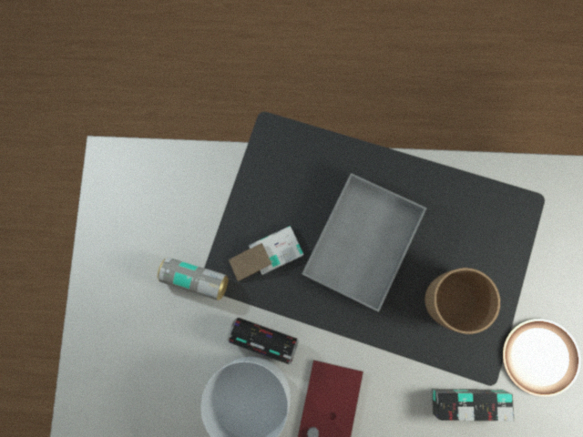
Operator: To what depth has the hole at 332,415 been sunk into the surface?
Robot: about 0.6 centimetres
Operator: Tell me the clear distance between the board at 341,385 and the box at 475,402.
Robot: about 13.7 centimetres
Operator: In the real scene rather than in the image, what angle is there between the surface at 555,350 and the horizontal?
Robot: about 0 deg
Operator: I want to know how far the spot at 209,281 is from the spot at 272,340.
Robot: about 16.9 centimetres
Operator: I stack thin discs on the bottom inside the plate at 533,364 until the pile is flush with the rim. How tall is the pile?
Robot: about 0.8 centimetres
